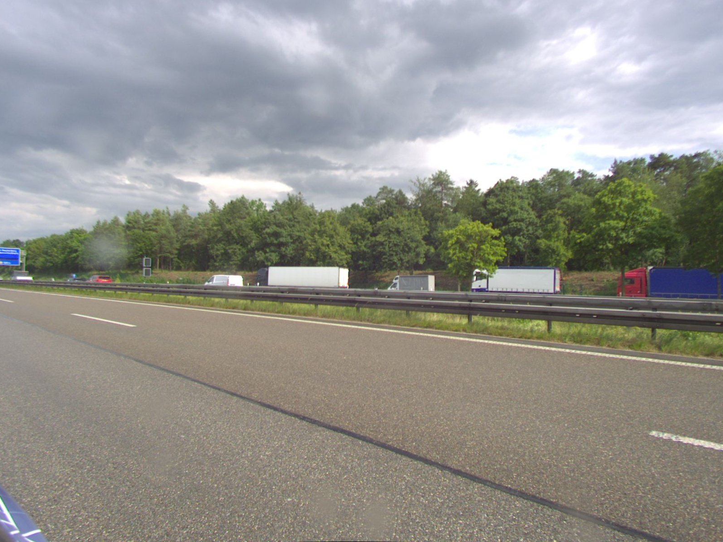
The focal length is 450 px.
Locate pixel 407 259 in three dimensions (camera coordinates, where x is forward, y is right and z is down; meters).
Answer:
(68.31, 6.92, -1.76)

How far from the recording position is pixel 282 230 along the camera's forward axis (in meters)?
78.4

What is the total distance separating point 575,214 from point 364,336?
6706 cm

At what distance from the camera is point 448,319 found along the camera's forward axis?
12148mm

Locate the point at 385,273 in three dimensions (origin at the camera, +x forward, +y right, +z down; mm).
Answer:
(67707, 3588, 323)

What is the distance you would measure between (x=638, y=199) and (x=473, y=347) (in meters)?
29.2

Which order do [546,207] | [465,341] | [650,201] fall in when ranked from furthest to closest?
1. [546,207]
2. [650,201]
3. [465,341]

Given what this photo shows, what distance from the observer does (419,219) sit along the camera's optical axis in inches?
2972

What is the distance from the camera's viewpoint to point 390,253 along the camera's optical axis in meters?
67.8

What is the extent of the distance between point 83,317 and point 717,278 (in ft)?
133

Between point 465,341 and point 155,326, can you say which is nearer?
point 465,341

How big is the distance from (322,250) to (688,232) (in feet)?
162

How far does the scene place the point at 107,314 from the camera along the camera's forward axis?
56.6ft

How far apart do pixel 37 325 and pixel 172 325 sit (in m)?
4.38

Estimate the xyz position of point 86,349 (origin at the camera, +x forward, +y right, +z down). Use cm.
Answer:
(893, -551, 152)

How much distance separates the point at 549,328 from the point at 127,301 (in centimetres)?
2354

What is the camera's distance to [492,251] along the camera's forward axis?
4370 centimetres

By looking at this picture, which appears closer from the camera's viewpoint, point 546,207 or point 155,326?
point 155,326

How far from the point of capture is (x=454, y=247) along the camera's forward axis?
4544cm

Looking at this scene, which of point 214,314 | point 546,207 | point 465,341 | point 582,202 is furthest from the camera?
point 546,207

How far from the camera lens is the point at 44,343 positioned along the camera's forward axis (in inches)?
385

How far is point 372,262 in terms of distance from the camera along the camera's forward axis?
6998cm

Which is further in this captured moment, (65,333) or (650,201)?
(650,201)
